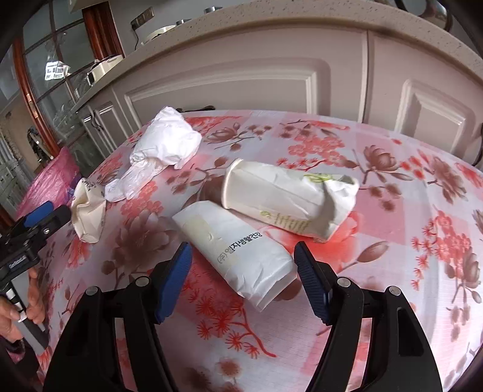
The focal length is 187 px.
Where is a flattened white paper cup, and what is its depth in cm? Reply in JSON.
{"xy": [235, 244], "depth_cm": 11.2}
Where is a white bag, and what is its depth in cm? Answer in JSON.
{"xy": [166, 144], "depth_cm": 19.7}
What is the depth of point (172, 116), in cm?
20.3
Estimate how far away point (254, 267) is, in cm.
9.8
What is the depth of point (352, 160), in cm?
18.3
